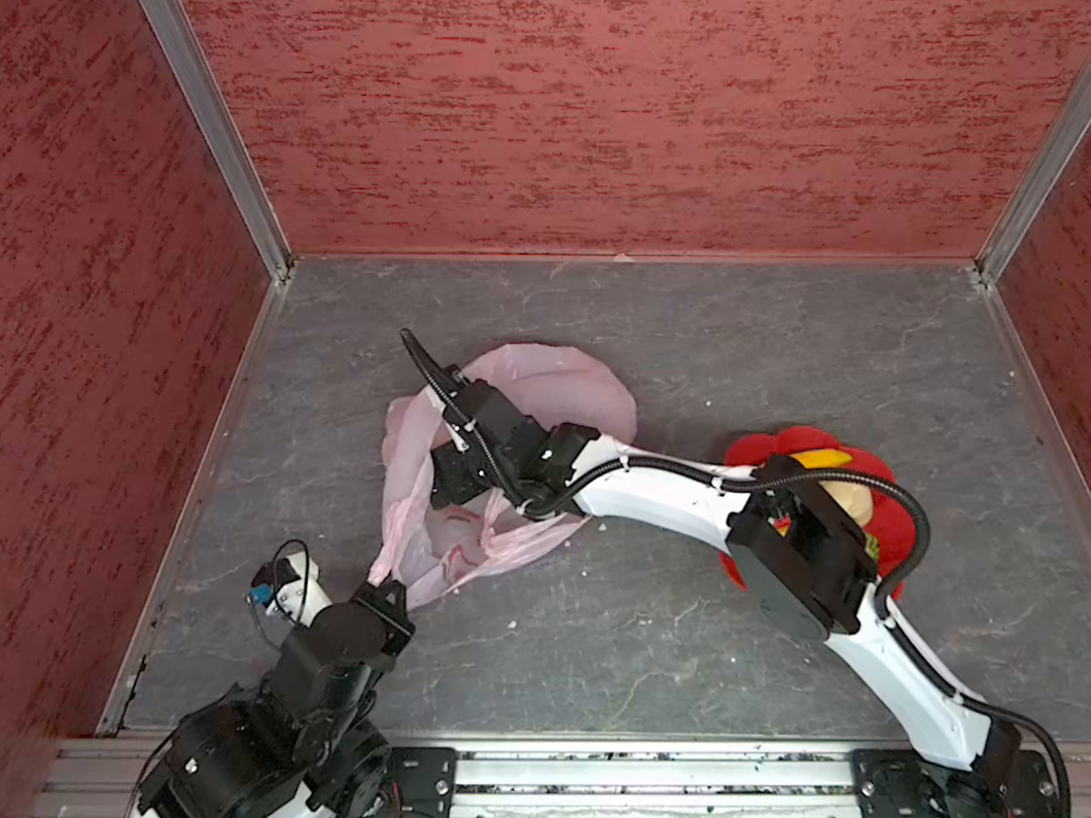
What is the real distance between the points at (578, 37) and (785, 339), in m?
0.533
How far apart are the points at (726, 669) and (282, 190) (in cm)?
94.0
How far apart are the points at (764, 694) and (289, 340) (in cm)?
82.2
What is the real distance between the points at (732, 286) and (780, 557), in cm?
70.3
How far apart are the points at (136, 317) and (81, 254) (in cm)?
11.8
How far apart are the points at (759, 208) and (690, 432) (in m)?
0.392
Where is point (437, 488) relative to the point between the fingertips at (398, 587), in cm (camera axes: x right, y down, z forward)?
2.6, -8.9, 6.5
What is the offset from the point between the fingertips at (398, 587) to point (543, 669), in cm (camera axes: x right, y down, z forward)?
14.7, 11.2, 5.7
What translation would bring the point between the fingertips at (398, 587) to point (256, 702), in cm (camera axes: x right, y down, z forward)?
-5.1, 1.7, -20.8
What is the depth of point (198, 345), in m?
1.042
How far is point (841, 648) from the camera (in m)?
0.614
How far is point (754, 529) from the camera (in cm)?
56.0
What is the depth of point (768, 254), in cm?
127.4
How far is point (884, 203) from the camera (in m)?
1.181
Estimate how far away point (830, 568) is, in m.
0.589
